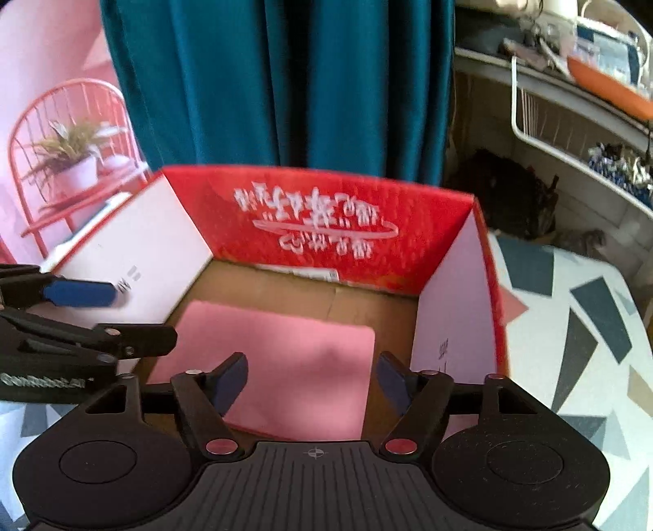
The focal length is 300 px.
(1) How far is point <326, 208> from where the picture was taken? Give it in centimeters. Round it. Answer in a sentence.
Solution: Relative to the camera, point <326, 208> sits at a depth of 25 cm.
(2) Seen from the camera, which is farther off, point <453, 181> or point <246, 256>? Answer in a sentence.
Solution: Of point <453, 181> and point <246, 256>, the camera is farther from point <453, 181>.
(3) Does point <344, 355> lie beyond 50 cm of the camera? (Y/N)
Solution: N
